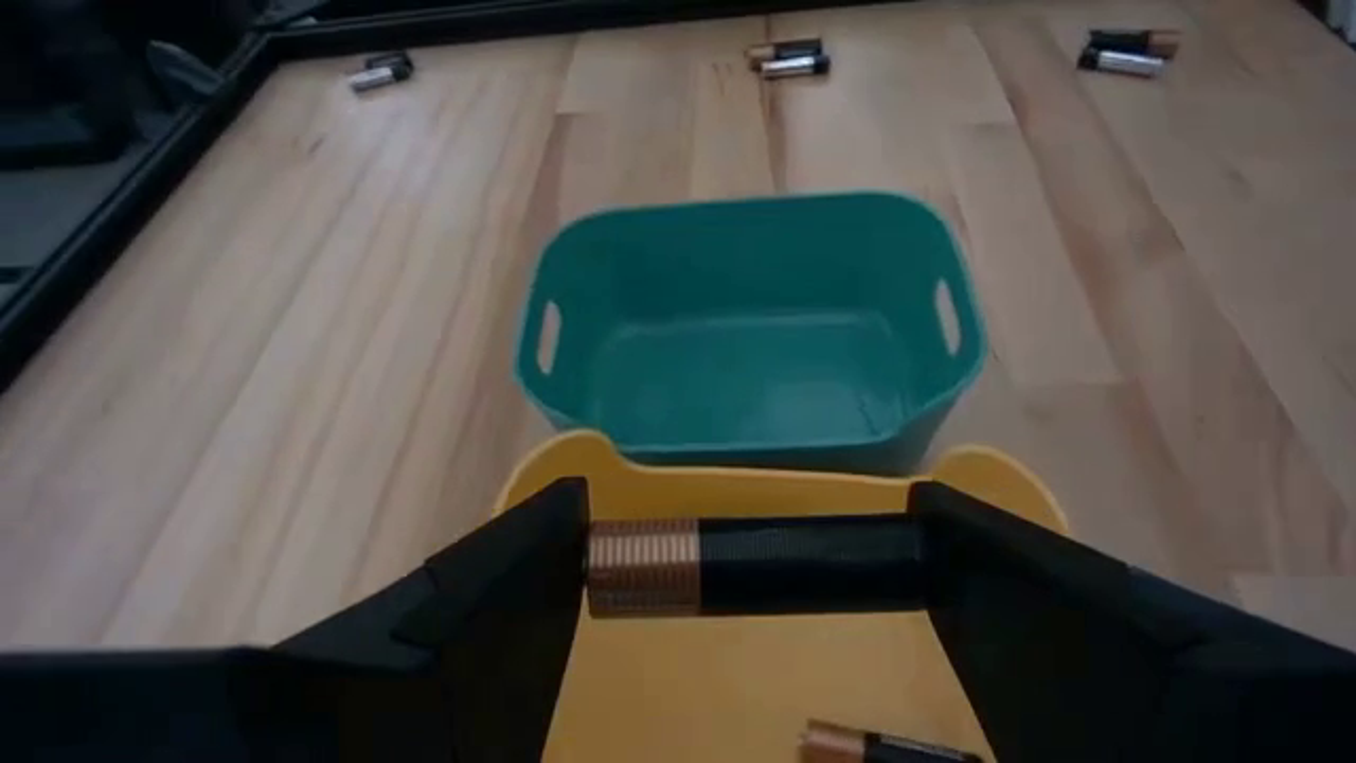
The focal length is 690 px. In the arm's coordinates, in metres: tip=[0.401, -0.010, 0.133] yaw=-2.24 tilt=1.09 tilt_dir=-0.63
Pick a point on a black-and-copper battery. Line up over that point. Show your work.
Black-and-copper battery: pixel (755, 571)
Going straight down, the gripper lands at: (759, 738)
Offset right in the image ≈ 0.000 m
Offset up in the image ≈ -0.014 m (measured parallel to the ground, though from here the point appears above the landing spot)
Image right, in the arm's axes = (cos(yaw), sin(yaw)) = (cos(-2.24), sin(-2.24)) = (-0.620, -0.784)
Image up, in the arm's axes = (-sin(yaw), cos(yaw)) = (0.784, -0.620)
Move = offset right × image right + offset up × image up = 0.000 × (-0.620, -0.784) + (-0.014) × (0.784, -0.620) = (-0.011, 0.009) m
Target = tip + move = (0.401, -0.010) + (-0.011, 0.009) = (0.390, -0.001) m
Distance to move = √((-0.011)² + 0.009²) = 0.014 m
Lined up already (within 0.02 m)? 0.014 < 0.02, so yes
